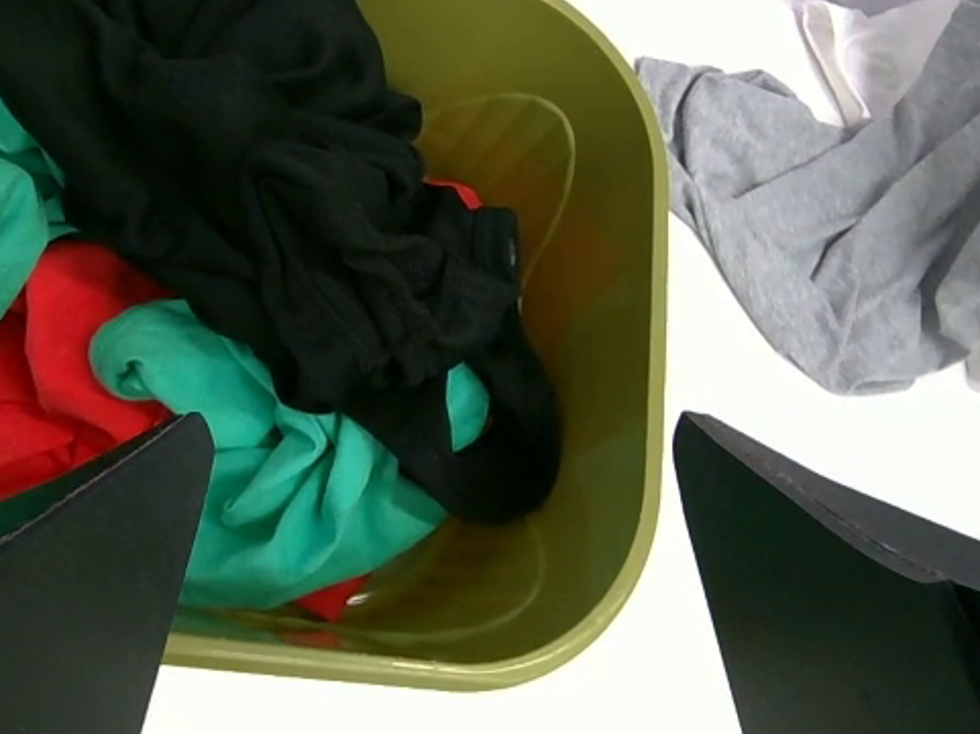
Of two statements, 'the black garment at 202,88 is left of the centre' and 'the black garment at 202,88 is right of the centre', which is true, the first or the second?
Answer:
the first
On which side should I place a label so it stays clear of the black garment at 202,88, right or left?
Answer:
right
